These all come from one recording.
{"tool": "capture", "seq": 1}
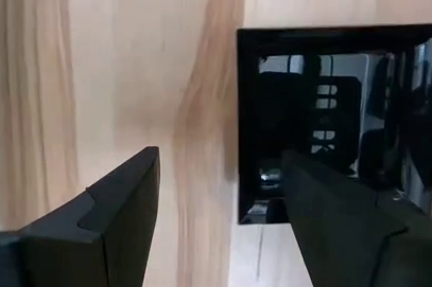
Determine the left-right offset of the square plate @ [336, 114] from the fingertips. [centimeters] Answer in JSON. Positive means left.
{"left_cm": -4}
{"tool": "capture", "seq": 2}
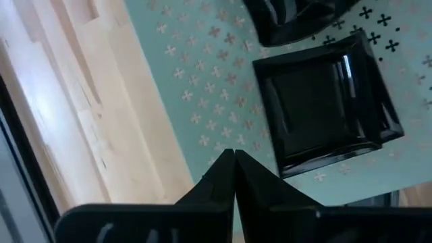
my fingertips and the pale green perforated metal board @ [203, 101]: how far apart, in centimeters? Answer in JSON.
{"answer_cm": 5}
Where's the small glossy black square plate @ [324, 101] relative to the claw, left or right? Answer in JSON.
{"answer": "right"}
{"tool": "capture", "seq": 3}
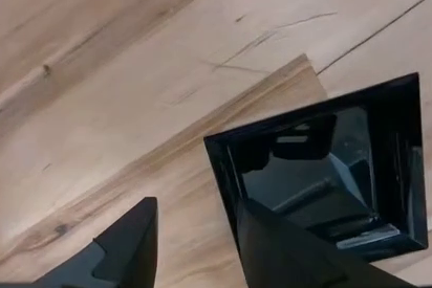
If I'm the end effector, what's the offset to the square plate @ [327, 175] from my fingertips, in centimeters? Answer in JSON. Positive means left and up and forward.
{"left_cm": -5, "up_cm": 1, "forward_cm": 2}
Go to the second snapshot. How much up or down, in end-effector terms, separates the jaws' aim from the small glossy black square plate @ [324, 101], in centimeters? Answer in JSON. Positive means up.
{"up_cm": 2}
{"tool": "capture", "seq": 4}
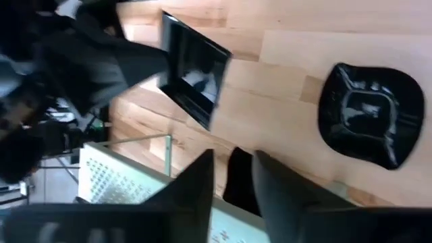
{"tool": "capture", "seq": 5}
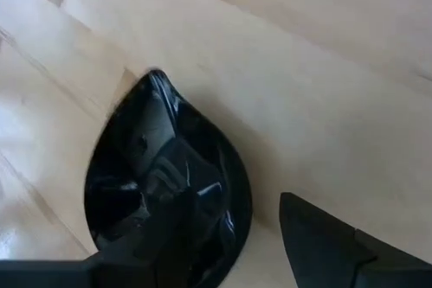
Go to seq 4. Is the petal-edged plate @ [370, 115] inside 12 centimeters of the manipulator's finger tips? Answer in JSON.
{"answer": false}
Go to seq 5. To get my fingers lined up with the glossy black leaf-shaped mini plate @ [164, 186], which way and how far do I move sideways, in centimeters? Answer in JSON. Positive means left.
{"left_cm": 4}
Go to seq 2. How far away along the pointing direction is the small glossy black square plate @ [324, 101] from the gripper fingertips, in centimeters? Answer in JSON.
{"answer_cm": 4}
